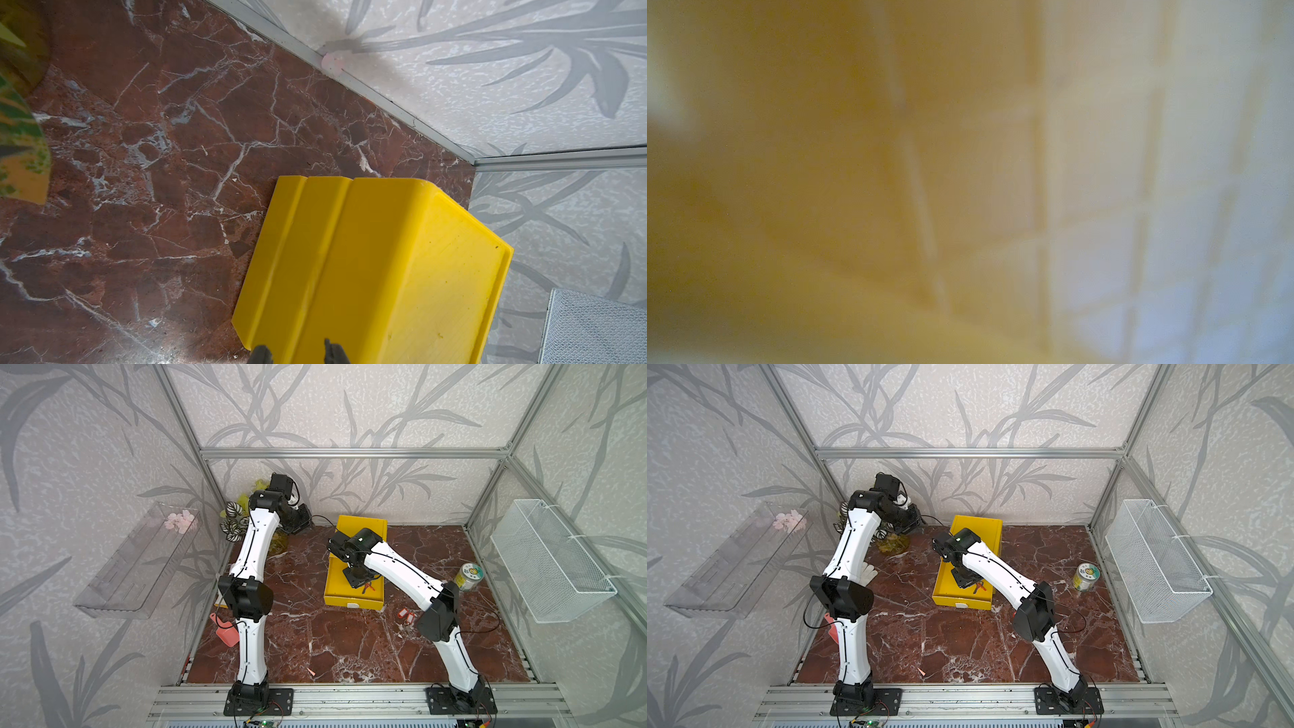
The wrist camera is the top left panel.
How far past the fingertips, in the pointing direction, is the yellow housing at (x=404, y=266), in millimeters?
~74 millimeters
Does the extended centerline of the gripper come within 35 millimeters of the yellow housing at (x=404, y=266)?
No
